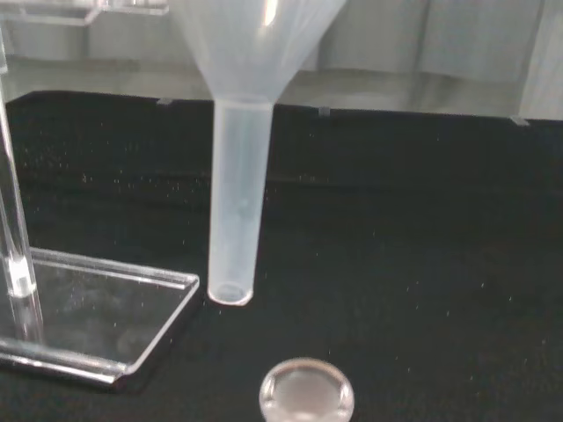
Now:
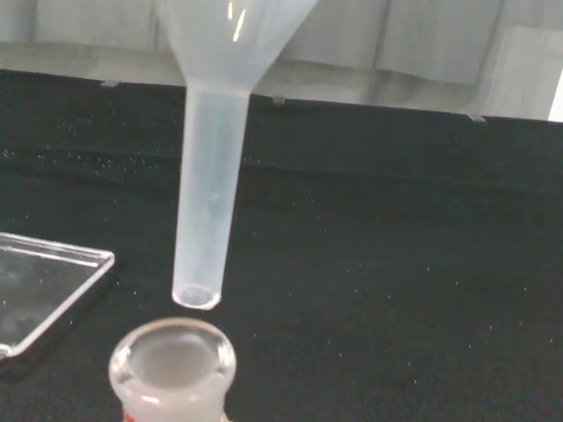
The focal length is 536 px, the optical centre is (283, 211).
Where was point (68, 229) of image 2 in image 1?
[153, 252]
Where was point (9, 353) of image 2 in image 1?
[126, 371]
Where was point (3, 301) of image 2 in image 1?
[114, 324]
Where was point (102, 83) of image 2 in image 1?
[157, 101]
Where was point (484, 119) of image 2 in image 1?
[527, 122]
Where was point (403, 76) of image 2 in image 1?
[443, 78]
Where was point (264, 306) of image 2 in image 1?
[335, 323]
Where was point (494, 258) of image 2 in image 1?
[545, 271]
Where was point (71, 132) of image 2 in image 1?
[139, 155]
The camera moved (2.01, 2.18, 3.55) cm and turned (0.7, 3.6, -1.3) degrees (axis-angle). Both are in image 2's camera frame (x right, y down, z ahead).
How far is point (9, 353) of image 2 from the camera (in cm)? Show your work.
Same point in image 1: (126, 371)
Lens distortion: small
Corrected for the turn = (126, 371) rotated by (-0.7, -3.6, 1.3) degrees = (84, 378)
Shift in x = 84 - 9 = 75 px
Pixels from centre = 84 - 283 = -199 px
Depth = (focal length × move right - pixels from centre × move ahead) / shift = (536 × 2.01 - (-199) × 3.55) / 75 = (1077.36 - (-706.45)) / 75 = 1783.81 / 75 = 23.8 cm
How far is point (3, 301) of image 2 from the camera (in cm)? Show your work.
Same point in image 1: (114, 324)
Lens distortion: small
Corrected for the turn = (114, 324) rotated by (-0.7, -3.6, 1.3) degrees = (73, 329)
Shift in x = 73 - 3 = 70 px
Pixels from centre = 73 - 283 = -210 px
Depth = (focal length × move right - pixels from centre × move ahead) / shift = (536 × 2.01 - (-210) × 3.55) / 70 = (1077.36 - (-745.5)) / 70 = 1822.86 / 70 = 26.0 cm
